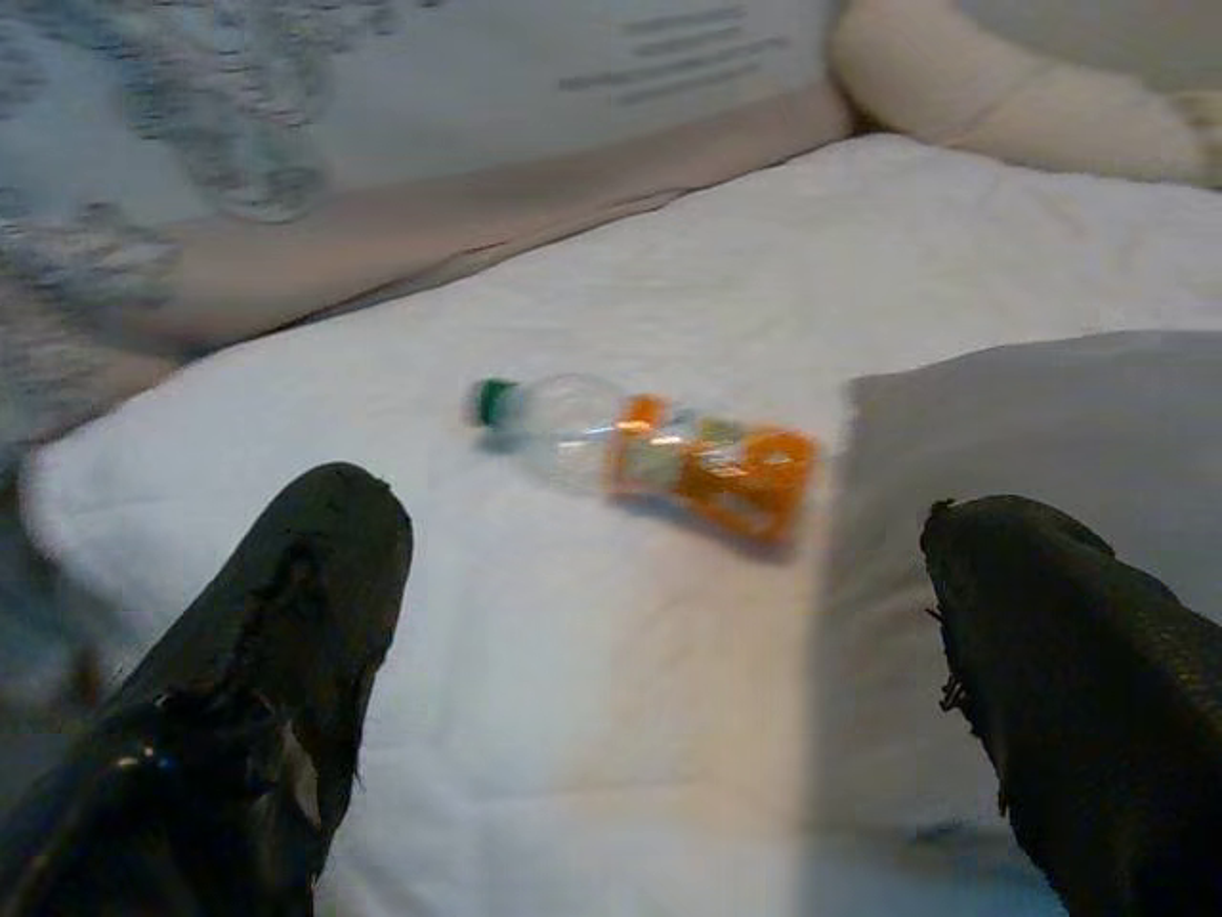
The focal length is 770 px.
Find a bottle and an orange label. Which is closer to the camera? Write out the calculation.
Bottle: pixel (592, 438), depth ≈ 42.1 cm
Orange label: pixel (739, 476), depth ≈ 35.8 cm
Comparison: 35.8 < 42.1
Closer: orange label
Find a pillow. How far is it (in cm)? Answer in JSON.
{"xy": [1100, 428], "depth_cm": 24.0}
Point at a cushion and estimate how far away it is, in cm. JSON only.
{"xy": [235, 170], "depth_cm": 51.6}
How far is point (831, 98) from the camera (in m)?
0.988
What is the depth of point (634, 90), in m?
0.751
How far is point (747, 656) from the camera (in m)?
0.323
